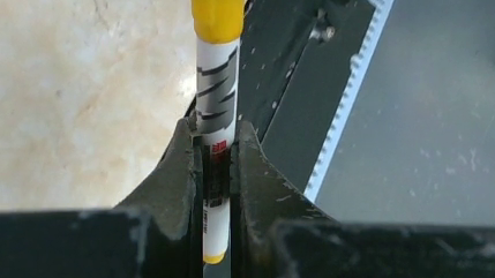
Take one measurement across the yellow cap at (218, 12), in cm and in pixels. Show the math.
Real size: about 1.1 cm
Edge pixels: (192, 12), (242, 12)
Size in pixels = 242 - 192 = 50 px
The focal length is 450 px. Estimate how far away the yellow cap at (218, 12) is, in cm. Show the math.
Depth = focal length * real size / size in pixels = 450 * 1.1 / 50 = 9.9 cm
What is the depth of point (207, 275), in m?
0.065
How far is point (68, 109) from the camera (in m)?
0.310
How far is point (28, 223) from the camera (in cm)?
3.5
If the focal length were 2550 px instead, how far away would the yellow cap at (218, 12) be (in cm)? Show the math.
Depth = focal length * real size / size in pixels = 2550 * 1.1 / 50 = 56.1 cm
